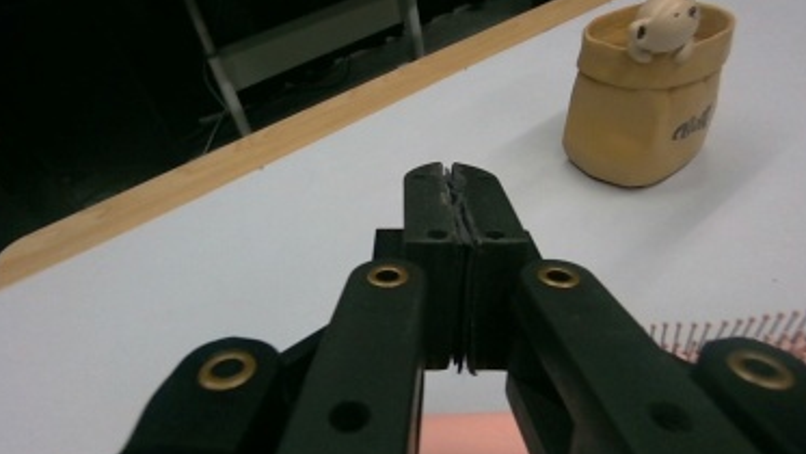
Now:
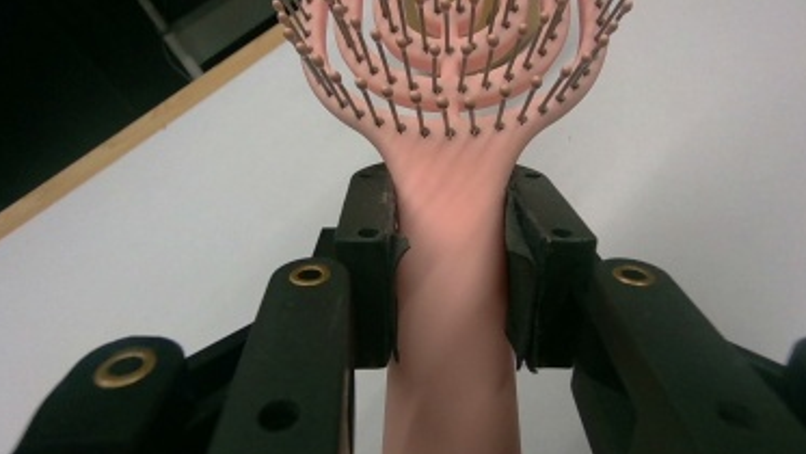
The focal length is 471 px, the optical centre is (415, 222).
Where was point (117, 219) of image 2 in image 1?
[213, 263]
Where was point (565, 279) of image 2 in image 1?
on the gripper
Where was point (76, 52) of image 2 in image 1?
[120, 59]
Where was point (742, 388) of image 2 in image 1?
on the gripper
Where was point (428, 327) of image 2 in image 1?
out of view
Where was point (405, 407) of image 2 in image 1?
out of view
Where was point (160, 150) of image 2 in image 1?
[260, 191]
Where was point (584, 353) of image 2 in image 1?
on the gripper
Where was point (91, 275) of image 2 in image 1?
[184, 329]
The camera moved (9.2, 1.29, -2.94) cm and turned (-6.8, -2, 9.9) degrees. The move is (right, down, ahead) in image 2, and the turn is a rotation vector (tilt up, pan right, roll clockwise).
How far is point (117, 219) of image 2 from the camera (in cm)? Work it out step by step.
Match in image 1: (213, 263)
Lens distortion: small
Corrected for the turn = (213, 263) rotated by (6.8, 2, -9.9) degrees = (239, 239)
Shift in x = 239 − 117 = 122 px
Pixels from centre = 239 − 415 = -176 px
Depth = (focal length × move right − pixels from centre × move ahead) ÷ shift = (471 × 9.2 − (-176) × (-2.94)) ÷ 122 = (4333.2 − 517.44) ÷ 122 = 3815.76 ÷ 122 = 31.3 cm
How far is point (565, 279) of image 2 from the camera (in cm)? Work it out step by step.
Match in image 1: it moves with the camera, so can't triangulate
Depth ≈ 7.8 cm
